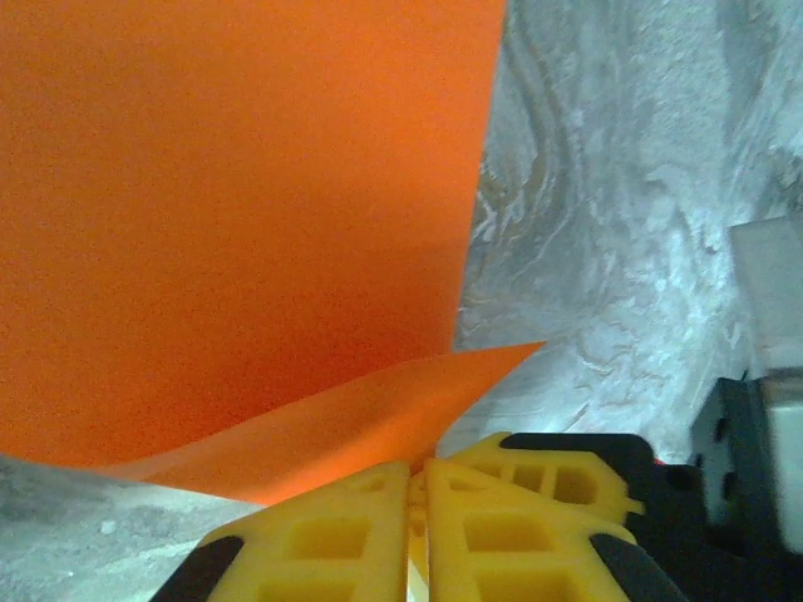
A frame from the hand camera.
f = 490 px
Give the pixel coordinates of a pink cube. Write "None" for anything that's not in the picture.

None

